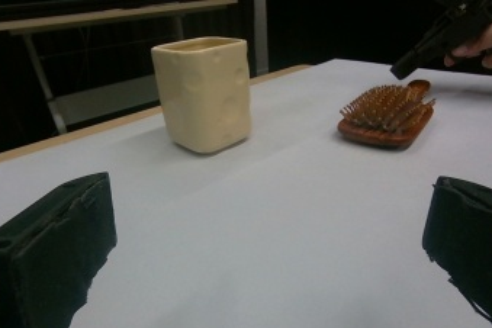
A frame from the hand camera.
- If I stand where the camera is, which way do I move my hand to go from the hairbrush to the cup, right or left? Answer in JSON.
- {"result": "left"}
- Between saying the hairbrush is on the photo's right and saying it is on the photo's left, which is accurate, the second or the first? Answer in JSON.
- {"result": "the first"}
